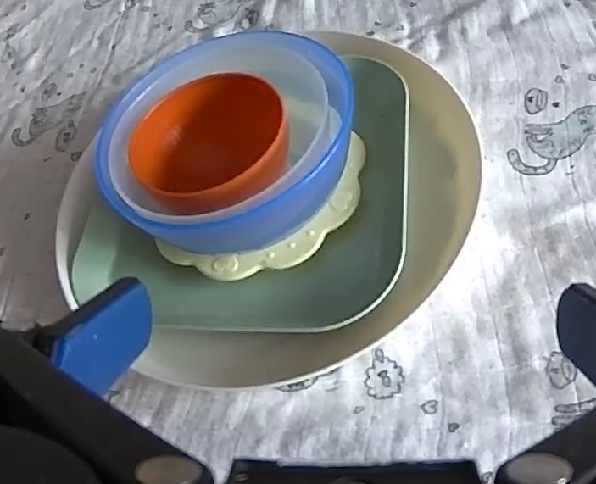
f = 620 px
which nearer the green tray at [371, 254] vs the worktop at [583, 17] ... the green tray
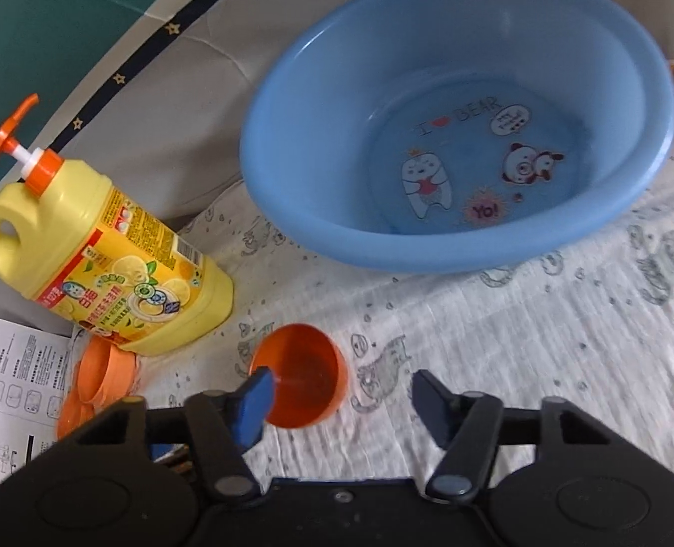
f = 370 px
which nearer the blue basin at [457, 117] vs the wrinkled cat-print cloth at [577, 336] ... the wrinkled cat-print cloth
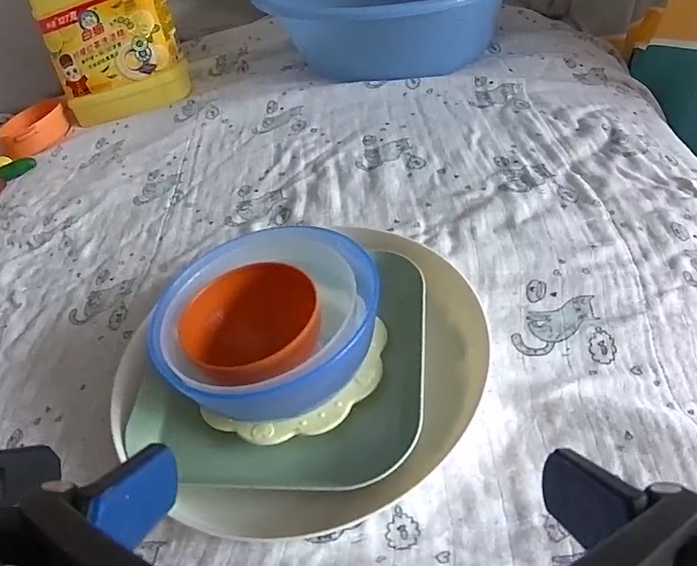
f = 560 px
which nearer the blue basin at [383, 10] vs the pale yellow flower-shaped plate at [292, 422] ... the pale yellow flower-shaped plate
